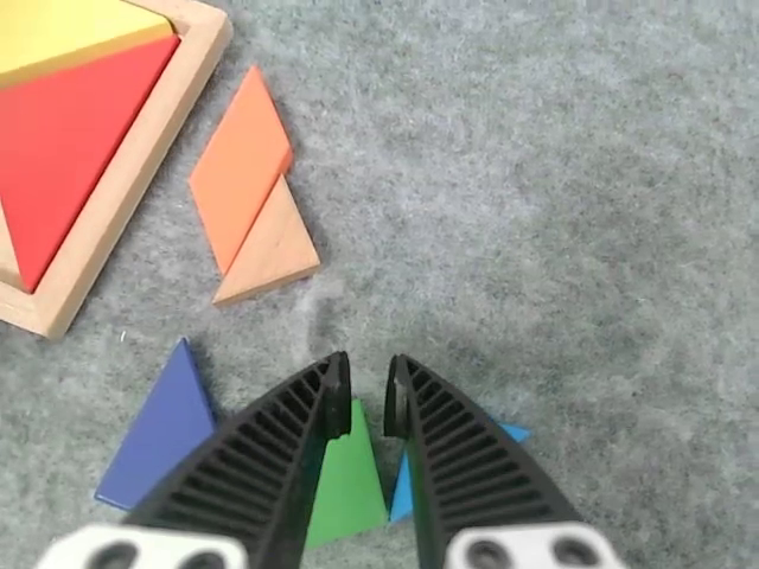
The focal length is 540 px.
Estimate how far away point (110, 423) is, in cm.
16.5
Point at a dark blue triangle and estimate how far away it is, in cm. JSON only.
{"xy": [159, 434], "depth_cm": 15.6}
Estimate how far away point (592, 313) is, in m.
0.182
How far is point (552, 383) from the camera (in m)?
0.175
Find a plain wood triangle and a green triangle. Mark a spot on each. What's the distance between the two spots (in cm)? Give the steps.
Plain wood triangle: at (275, 255), depth: about 17.4 cm
Green triangle: at (350, 486), depth: about 15.7 cm
Difference across the image: about 7.3 cm
Depth difference = 17.4 - 15.7 = 1.7 cm
Distance = sqrt(difference across the image^2 + depth difference^2) = sqrt(7.3^2 + 1.7^2) = 7.5 cm
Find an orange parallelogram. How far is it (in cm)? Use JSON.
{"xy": [243, 166], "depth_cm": 18.2}
